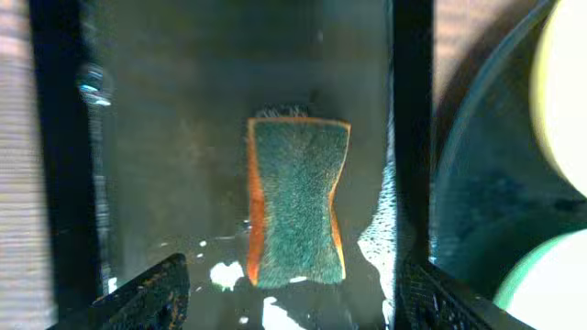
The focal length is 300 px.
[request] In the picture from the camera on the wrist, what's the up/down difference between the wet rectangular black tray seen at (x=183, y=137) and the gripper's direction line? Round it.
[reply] 1 cm up
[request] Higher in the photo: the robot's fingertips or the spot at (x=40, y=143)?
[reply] the spot at (x=40, y=143)
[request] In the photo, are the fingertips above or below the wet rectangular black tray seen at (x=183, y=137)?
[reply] below
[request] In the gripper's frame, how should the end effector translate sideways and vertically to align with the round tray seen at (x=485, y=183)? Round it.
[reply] 13 cm right and 3 cm down
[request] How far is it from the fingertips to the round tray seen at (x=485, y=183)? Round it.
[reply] 17 cm
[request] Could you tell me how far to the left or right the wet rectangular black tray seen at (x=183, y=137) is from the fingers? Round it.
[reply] 6 cm left
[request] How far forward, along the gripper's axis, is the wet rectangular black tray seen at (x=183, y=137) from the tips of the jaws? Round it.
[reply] 9 cm
